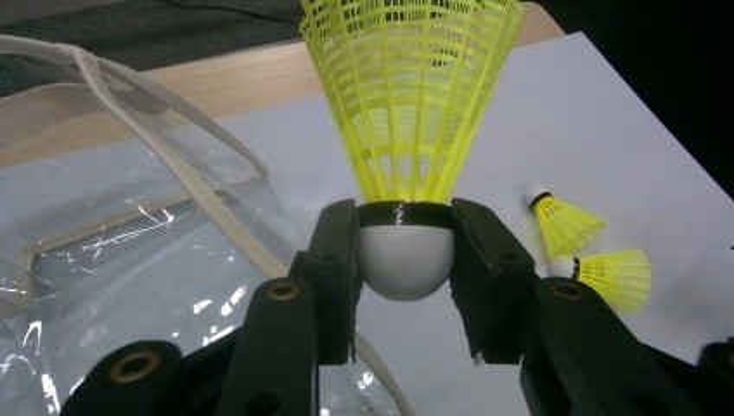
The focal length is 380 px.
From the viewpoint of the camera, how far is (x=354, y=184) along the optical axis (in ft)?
1.295

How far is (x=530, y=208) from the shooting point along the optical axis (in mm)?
424

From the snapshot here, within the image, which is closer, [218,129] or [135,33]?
[218,129]

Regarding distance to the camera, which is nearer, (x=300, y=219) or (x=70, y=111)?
(x=70, y=111)

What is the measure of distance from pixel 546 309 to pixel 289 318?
4.4 cm

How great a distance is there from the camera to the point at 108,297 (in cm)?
30.5

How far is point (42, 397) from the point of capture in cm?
27.0

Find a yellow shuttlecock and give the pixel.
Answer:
[407,148]

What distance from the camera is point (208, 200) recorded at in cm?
15.1

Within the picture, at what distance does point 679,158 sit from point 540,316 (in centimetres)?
61.1

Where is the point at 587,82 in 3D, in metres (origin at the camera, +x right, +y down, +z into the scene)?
(0.324, -0.185, 0.549)

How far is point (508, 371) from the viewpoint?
0.345m

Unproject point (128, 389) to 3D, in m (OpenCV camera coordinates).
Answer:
(-0.033, 0.025, 0.051)

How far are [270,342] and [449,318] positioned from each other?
1.062ft

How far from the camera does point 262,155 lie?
386 millimetres

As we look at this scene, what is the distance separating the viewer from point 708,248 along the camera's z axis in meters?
0.460

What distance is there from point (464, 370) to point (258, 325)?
32.3 cm

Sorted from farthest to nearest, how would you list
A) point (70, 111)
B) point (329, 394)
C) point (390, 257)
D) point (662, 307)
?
point (662, 307)
point (329, 394)
point (70, 111)
point (390, 257)
